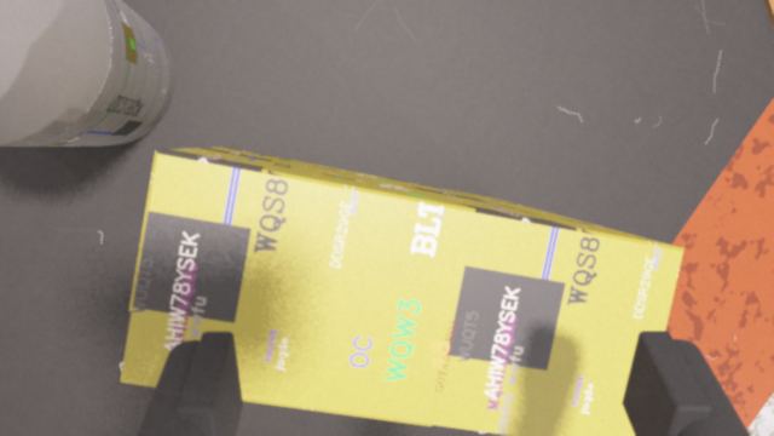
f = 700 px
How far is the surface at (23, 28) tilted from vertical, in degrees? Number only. 24
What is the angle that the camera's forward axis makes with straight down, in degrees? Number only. 10
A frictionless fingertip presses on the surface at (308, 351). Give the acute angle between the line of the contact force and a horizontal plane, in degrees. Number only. 90
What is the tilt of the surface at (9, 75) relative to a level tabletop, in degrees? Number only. 66
